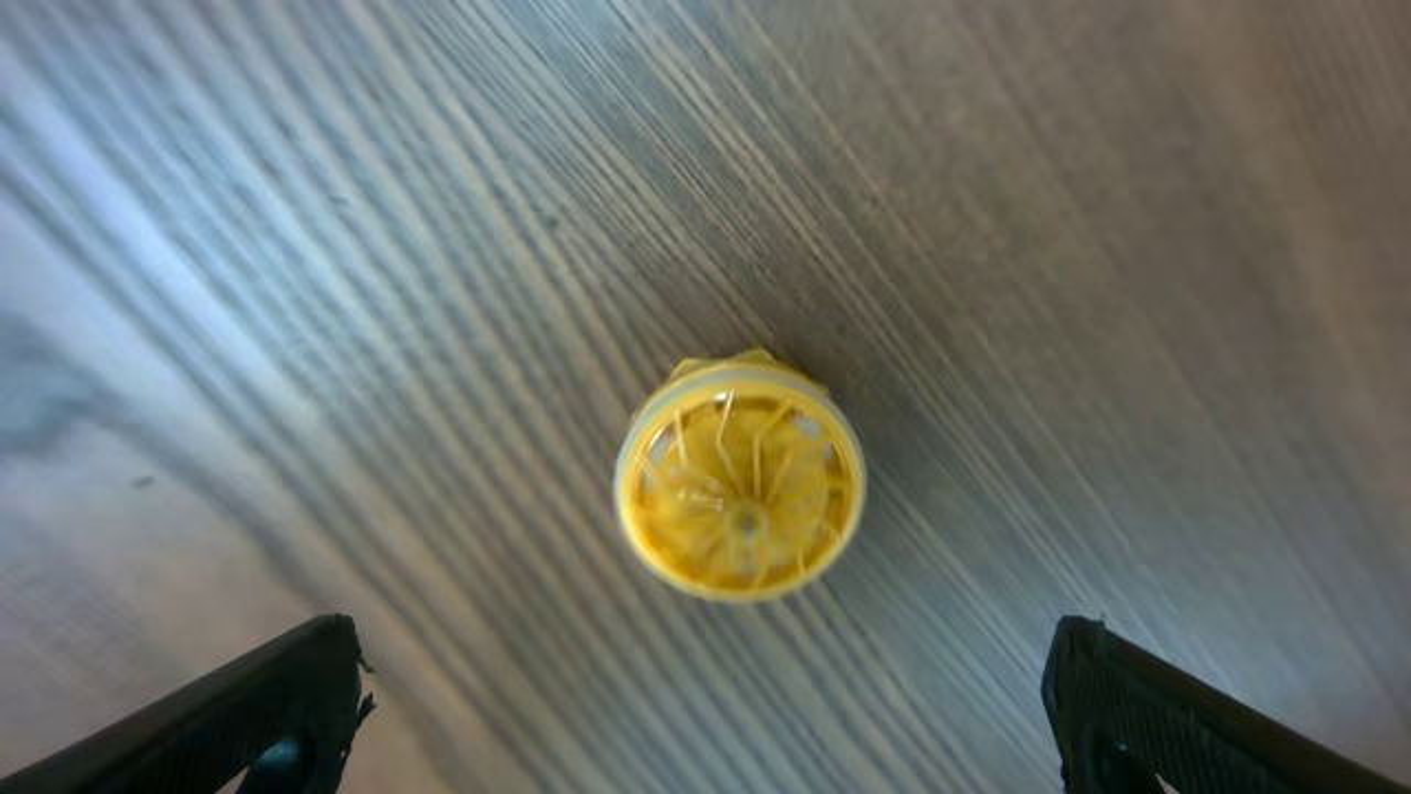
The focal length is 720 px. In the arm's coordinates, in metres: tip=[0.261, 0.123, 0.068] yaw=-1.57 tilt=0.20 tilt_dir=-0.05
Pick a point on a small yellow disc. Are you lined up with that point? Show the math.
Small yellow disc: at (741, 475)
Spot straight below the gripper: (701, 500)
Error right in the picture ≈ 0.008 m
Error up in the picture ≈ 0.005 m
Picture right, in the arm's axes = (cos(yaw), sin(yaw)) = (cos(-1.57), sin(-1.57)) = (0.001, -1.000)
Picture up, in the arm's axes = (-sin(yaw), cos(yaw)) = (1.000, 0.001)
Move = error right · picture right + error up · picture up = 0.008 · (0.001, -1.000) + 0.005 · (1.000, 0.001) = (0.005, -0.008) m
Goal = tip + move = (0.261, 0.123) + (0.005, -0.008) = (0.266, 0.115) m
Length of the move = √(0.005² + (-0.008)²) = 0.009 m
Lined up (within 0.02 m)? 0.009 < 0.02, so yes
